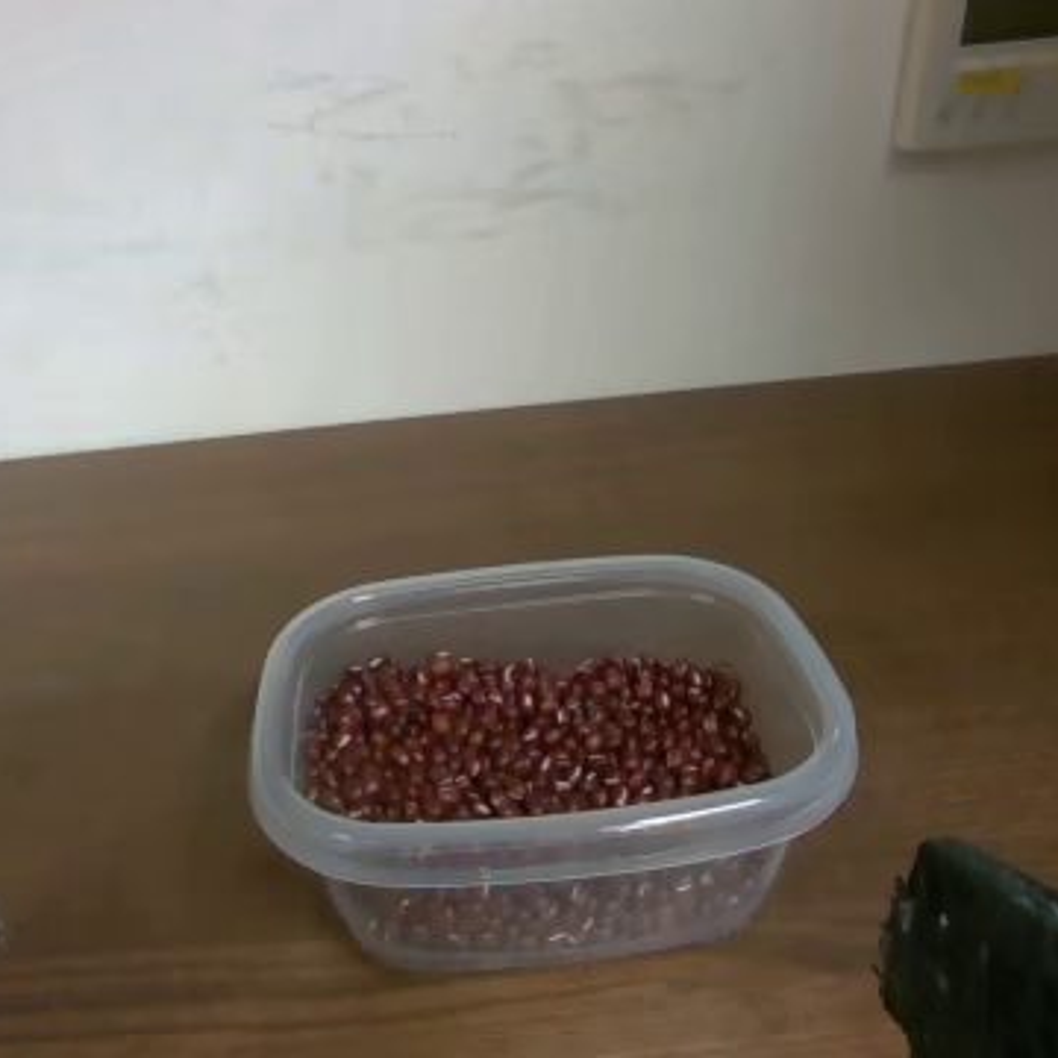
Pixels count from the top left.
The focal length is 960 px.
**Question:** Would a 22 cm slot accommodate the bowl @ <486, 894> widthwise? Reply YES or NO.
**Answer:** YES

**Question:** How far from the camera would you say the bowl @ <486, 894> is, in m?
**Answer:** 0.240 m

